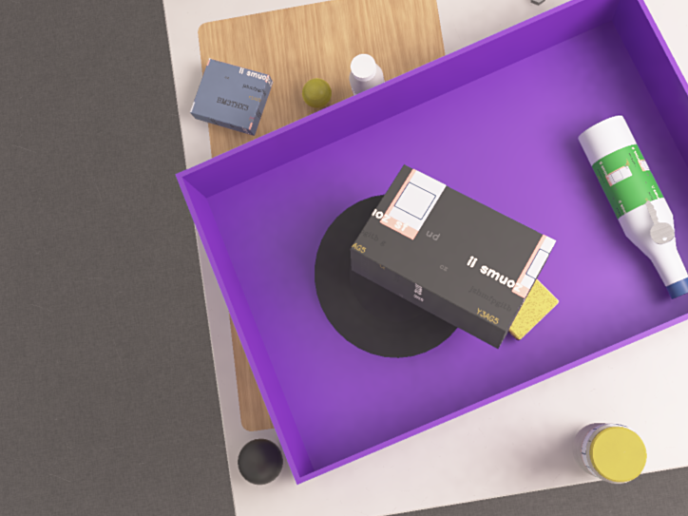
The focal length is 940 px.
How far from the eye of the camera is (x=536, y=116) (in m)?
1.235

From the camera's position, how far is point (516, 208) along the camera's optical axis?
1.219 m

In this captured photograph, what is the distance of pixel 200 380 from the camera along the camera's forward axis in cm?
197.4

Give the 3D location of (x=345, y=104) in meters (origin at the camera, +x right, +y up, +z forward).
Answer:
(0.002, 0.187, 1.145)

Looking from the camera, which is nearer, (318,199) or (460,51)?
(460,51)

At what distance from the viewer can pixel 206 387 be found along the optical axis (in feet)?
6.464

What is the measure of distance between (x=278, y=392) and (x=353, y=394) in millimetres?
96

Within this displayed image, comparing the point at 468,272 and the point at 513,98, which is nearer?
the point at 468,272

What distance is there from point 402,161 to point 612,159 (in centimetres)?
26.7

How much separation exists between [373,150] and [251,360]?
0.335m

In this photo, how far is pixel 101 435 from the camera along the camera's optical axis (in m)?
1.979

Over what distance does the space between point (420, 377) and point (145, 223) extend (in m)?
1.021

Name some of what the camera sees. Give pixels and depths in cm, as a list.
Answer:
- key [659, 227]: 112.4 cm
- ball [316, 93]: 123.7 cm
- box [450, 255]: 106.7 cm

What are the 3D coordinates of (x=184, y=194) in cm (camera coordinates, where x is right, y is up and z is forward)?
(-19.4, 7.8, 115.0)

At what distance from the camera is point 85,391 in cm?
199.9

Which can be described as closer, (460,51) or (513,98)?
(460,51)

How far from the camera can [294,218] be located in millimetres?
1251

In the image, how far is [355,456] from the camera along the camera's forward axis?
1076 millimetres
